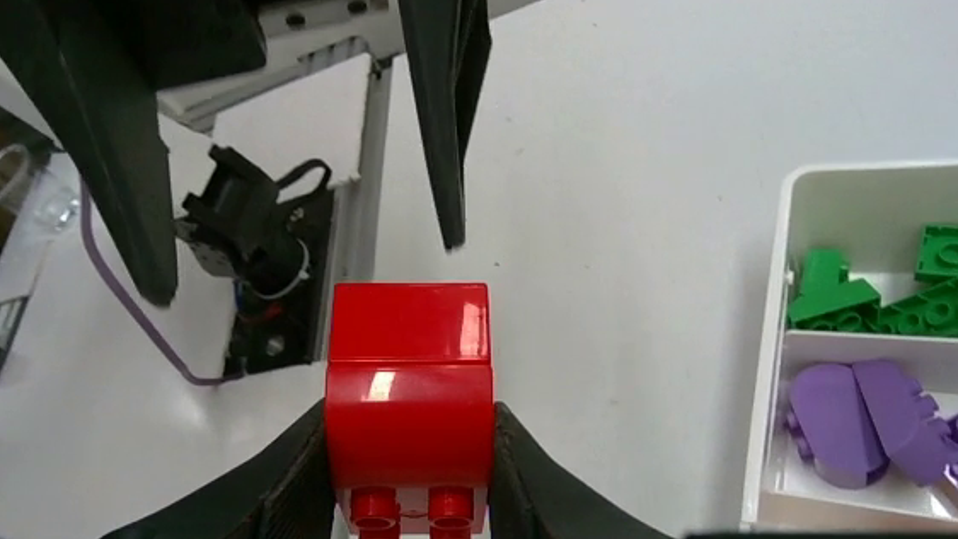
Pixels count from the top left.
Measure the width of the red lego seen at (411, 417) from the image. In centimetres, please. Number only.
3.1
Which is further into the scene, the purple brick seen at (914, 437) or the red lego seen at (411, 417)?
purple brick
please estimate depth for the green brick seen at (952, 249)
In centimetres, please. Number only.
36.0
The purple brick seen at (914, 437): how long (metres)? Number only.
0.064
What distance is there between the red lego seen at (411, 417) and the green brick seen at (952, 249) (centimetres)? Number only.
37.3
